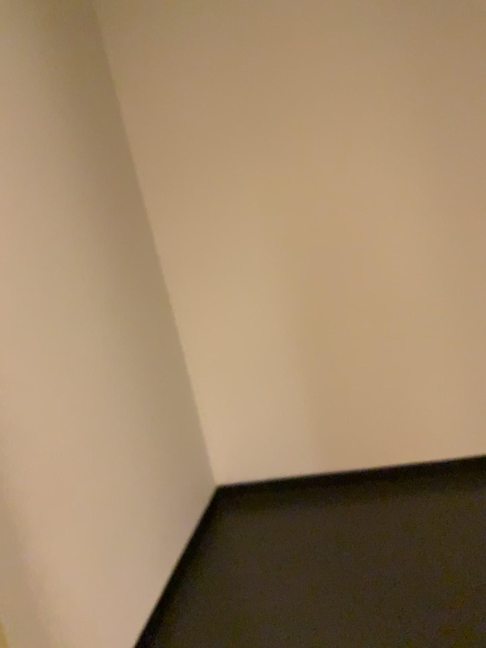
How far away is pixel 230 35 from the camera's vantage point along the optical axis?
2891mm

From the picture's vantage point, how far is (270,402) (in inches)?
127

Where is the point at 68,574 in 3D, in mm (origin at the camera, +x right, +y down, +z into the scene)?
(-578, 859, 1837)

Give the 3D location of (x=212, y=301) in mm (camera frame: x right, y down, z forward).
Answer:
(-168, -91, 3182)

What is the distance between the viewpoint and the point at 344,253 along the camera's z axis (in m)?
2.98

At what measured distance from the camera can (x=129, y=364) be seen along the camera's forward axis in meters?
2.59

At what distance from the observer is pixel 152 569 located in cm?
241

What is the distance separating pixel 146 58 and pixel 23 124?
46.0 inches

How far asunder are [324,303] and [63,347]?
4.93ft

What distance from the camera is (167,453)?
9.34 ft

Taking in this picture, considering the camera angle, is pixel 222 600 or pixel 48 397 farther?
pixel 222 600

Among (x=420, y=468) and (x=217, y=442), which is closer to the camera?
(x=420, y=468)

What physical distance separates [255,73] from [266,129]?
287mm

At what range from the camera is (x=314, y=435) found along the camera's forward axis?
3.21 meters

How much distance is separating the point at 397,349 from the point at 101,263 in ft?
5.36

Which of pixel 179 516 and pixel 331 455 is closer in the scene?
pixel 179 516

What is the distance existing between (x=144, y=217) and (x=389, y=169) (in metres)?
1.36

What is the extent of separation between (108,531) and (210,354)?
4.32 ft

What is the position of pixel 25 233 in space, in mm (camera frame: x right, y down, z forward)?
(-780, -303, 1985)

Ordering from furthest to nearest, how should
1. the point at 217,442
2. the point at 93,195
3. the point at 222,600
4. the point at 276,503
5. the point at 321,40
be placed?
1. the point at 217,442
2. the point at 276,503
3. the point at 321,40
4. the point at 93,195
5. the point at 222,600

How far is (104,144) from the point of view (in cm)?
281

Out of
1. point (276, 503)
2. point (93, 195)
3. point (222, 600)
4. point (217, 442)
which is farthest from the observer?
point (217, 442)

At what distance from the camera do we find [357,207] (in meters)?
2.93
